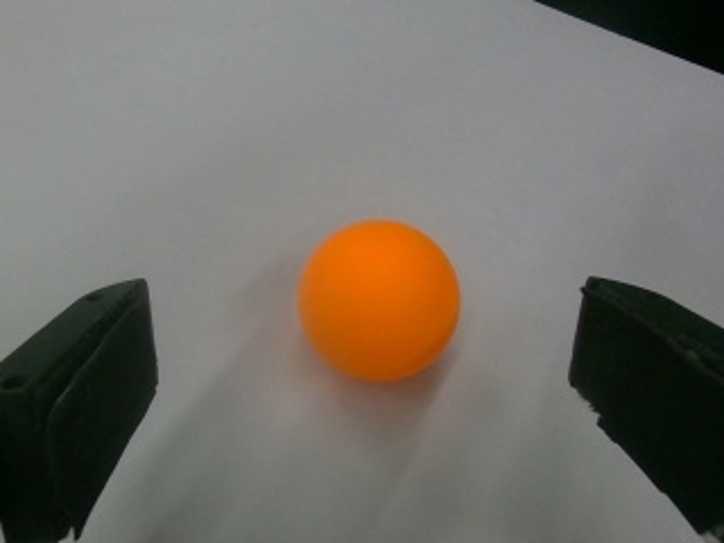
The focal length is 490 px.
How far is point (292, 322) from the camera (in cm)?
14.1
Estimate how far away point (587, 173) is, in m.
0.20
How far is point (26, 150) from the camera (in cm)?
17.1
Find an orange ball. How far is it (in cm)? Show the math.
Location: (381, 299)
Edge pixels: (308, 264), (451, 336)
Size in the image = sqrt((451 - 308)^2 + (336 - 264)^2) = 160 px
Real size ≈ 3.8 cm
Depth = focal length * real size / size in the image = 490 * 3.8 / 160 = 11.6 cm
